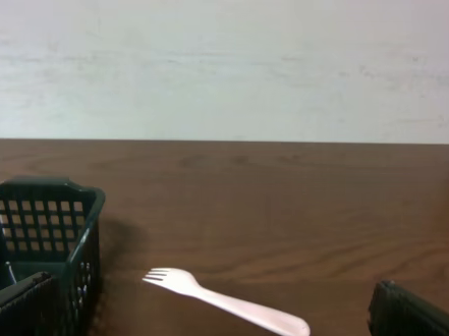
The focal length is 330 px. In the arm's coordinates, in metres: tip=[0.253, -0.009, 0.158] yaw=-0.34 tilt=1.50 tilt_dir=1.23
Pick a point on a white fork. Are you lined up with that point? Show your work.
White fork: at (173, 279)
Where the gripper would land if lowered straight down: below the image
Error right in the image ≈ -0.042 m
Error up in the image ≈ 0.171 m
Image right, in the arm's axes = (cos(yaw), sin(yaw)) = (cos(-0.34), sin(-0.34)) = (0.943, -0.333)
Image up, in the arm's axes = (-sin(yaw), cos(yaw)) = (0.333, 0.943)
Move = error right · image right + error up · image up = -0.042 · (0.943, -0.333) + 0.171 · (0.333, 0.943) = (0.017, 0.175) m
New position = tip + move = (0.253, -0.009) + (0.017, 0.175) = (0.270, 0.166) m
Length of the move = √(0.017² + 0.175²) = 0.176 m
Lined up (within 0.02 m)? 0.176 ≥ 0.02, so no
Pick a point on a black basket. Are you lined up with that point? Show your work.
Black basket: at (13, 229)
Where the gripper would land if lowered straight down: below the image
Error right in the image ≈ -0.195 m
Error up in the image ≈ 0.187 m
Image right, in the arm's axes = (cos(yaw), sin(yaw)) = (cos(-0.34), sin(-0.34)) = (0.943, -0.333)
Image up, in the arm's axes = (-sin(yaw), cos(yaw)) = (0.333, 0.943)
Move = error right · image right + error up · image up = -0.195 · (0.943, -0.333) + 0.187 · (0.333, 0.943) = (-0.122, 0.241) m
New position = tip + move = (0.253, -0.009) + (-0.122, 0.241) = (0.131, 0.232) m
Length of the move = √((-0.122)² + 0.241²) = 0.270 m
Lined up (within 0.02 m)? 0.270 ≥ 0.02, so no
